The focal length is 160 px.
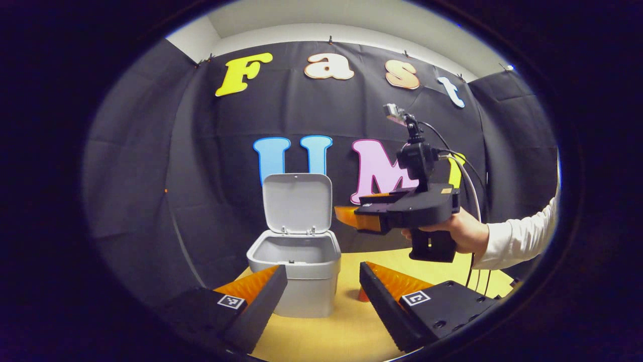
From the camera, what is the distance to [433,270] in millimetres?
521

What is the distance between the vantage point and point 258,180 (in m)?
0.666

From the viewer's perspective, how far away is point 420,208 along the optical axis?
137 millimetres

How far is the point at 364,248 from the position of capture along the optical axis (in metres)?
0.763

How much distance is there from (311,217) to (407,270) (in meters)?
0.546

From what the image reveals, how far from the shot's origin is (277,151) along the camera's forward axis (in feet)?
2.096

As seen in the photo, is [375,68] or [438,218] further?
[375,68]

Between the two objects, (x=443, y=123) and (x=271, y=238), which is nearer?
(x=271, y=238)

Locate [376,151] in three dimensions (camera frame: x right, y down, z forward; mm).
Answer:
(233, -161, 638)

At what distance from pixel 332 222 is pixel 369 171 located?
313mm

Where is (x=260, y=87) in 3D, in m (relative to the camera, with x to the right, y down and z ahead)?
(-0.280, -0.515, 0.578)

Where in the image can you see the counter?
(346,322)

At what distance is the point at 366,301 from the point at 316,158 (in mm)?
661

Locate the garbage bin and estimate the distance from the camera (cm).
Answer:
(296, 274), 29.0 cm

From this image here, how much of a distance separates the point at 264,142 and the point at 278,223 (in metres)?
0.392

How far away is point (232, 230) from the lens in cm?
72.4

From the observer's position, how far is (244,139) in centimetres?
62.7

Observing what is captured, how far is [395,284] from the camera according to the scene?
91mm

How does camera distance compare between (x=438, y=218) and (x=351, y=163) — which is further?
(x=351, y=163)
